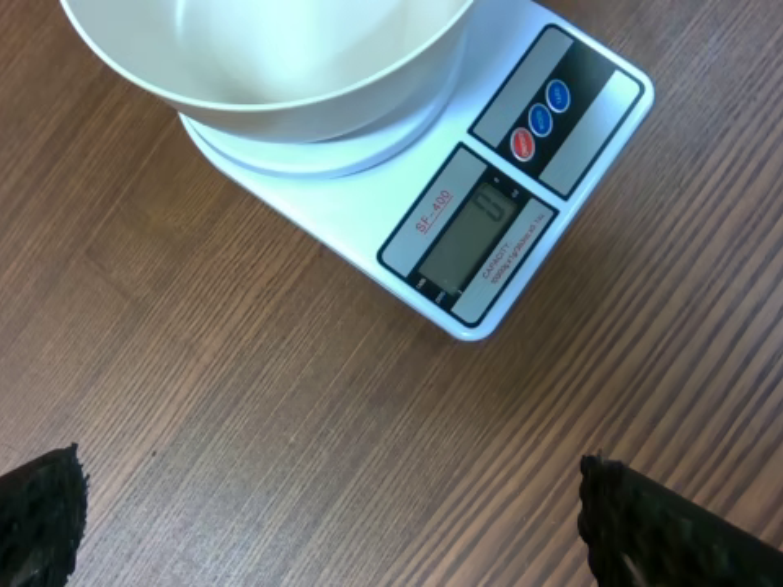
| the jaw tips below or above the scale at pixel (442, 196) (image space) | Below. |
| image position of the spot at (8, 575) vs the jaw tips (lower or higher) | Lower. |
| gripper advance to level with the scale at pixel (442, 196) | 17 cm. |
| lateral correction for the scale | Right. |
